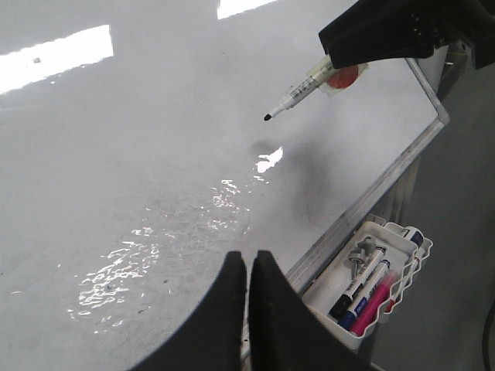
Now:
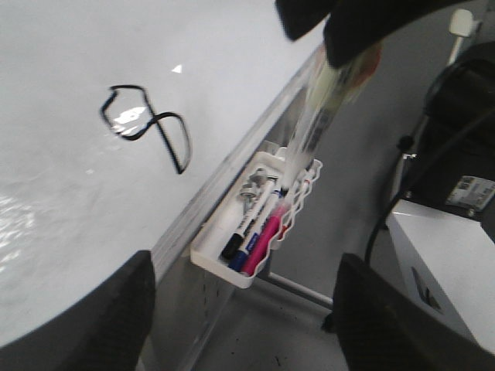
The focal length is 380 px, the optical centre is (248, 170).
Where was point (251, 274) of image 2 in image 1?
[360, 335]
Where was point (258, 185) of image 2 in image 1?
[367, 253]
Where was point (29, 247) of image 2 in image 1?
[201, 258]
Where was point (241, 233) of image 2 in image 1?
[350, 295]
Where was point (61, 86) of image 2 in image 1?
[229, 146]
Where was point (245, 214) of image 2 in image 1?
[353, 278]
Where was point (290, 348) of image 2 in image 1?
out of view
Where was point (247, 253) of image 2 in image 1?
[355, 314]
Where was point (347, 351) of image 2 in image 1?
on the gripper
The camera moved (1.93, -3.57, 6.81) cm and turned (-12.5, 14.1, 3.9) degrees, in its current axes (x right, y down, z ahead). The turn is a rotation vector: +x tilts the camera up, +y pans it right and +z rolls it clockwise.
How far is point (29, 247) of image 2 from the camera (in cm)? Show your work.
Same point in image 1: (201, 258)
Lens distortion: small
Without the rotation = (201, 258) rotated by (12.5, -14.1, -3.9) degrees = (107, 182)
Shift in x = 107 − 29 = 78 px
Pixels from centre = 107 − 248 = -141 px
Depth = (focal length × move right − pixels from centre × move ahead) / shift = (380 × 1.93 − (-141) × 6.81) / 78 = (733.4 − (-960.21)) / 78 = 1693.61 / 78 = 21.7 cm
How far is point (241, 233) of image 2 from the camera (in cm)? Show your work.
Same point in image 1: (350, 295)
Lens distortion: small
Without the rotation = (350, 295) rotated by (12.5, -14.1, -3.9) degrees = (256, 201)
Shift in y = 201 − 233 = -32 px
Pixels from centre = 201 − 170 = 31 px
Depth = (focal length × move down − pixels from centre × move ahead) / shift = (380 × (-3.57) − 31 × 6.81) / (-32) = (-1356.6 − 211.11) / (-32) = -1567.71 / (-32) = 49.0 cm
